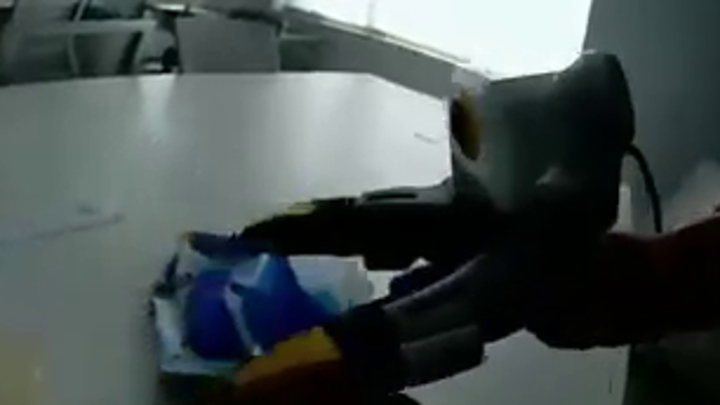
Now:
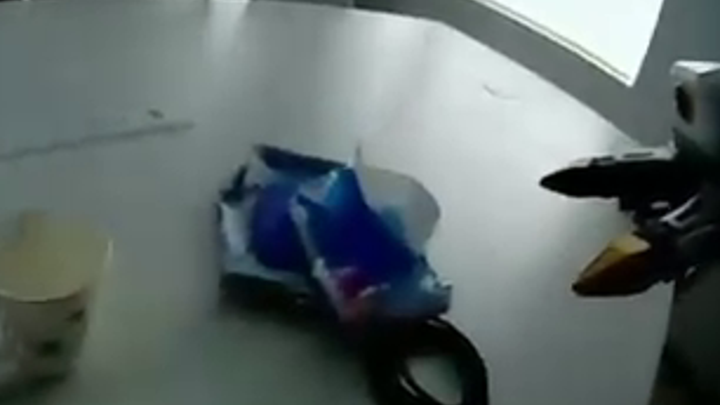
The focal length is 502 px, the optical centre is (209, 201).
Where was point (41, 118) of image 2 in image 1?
out of view
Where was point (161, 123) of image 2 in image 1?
[91, 218]
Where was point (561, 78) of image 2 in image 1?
hidden
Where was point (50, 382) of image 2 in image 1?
out of view
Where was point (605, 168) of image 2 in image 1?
moved
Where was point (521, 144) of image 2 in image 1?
hidden
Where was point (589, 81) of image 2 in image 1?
hidden
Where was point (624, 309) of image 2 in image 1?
hidden
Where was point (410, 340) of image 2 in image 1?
out of view
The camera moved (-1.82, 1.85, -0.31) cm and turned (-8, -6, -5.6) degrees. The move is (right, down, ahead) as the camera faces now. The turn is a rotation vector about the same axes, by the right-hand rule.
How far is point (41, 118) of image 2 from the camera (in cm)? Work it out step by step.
Same point in image 1: out of view, so can't triangulate
Depth by eye ≈ 53.4 cm
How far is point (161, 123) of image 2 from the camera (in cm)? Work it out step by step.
Same point in image 1: (91, 218)
Lens distortion: small
With the camera's turn undone = (91, 218) rotated by (8, 6, 5.6) degrees = (147, 139)
Disparity in y = 139 − 123 = 16 px
Pixels from centre = 139 − 201 = -62 px
Depth = (focal length × move down − pixels from centre × move ahead) / disparity = (502 × 1.85 − (-62) × (-0.31)) / 16 = (928.7 − 19.22) / 16 = 909.48 / 16 = 56.8 cm
